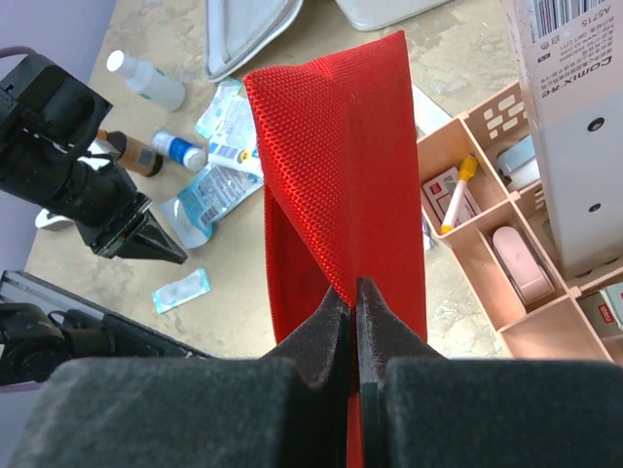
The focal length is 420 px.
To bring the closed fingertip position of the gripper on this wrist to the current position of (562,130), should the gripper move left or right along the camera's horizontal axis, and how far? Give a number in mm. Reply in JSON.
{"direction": "right", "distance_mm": 99}

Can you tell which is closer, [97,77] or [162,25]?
[162,25]

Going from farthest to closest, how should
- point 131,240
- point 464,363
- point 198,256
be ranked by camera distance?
point 198,256 → point 131,240 → point 464,363

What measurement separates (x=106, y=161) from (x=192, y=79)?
0.698 feet

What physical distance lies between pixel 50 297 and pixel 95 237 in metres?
0.30

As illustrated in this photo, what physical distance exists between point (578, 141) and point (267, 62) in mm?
462

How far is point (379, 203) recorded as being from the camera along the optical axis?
14.1cm

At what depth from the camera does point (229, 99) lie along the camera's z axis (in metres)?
0.59

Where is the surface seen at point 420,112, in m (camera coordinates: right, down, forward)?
(0.117, -0.129, 0.443)

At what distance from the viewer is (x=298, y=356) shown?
0.08 metres

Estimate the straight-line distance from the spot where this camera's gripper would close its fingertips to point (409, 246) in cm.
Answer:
3.1

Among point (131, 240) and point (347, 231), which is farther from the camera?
point (131, 240)

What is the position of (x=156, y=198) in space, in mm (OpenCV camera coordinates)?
(-216, -50, 624)

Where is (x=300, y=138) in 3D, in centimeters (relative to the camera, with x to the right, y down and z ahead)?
(-0.2, -2.3, 10.5)

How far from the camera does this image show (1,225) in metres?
0.74

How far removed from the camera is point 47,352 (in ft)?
1.61

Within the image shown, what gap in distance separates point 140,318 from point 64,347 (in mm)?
99

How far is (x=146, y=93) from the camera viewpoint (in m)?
0.60

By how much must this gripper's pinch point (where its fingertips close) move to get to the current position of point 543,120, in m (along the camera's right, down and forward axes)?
(0.086, -0.067, 0.026)

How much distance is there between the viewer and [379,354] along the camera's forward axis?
0.259 ft

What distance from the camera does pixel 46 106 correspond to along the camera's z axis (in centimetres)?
39.5

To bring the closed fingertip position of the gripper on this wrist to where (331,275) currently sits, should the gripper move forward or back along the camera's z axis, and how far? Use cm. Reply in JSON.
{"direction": "back", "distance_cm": 3.7}

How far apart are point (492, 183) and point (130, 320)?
498 millimetres

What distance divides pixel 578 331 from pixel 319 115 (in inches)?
12.22

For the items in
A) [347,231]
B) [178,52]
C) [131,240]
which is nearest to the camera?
[347,231]

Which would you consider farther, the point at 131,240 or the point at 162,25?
the point at 162,25

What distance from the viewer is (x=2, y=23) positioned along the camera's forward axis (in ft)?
2.25
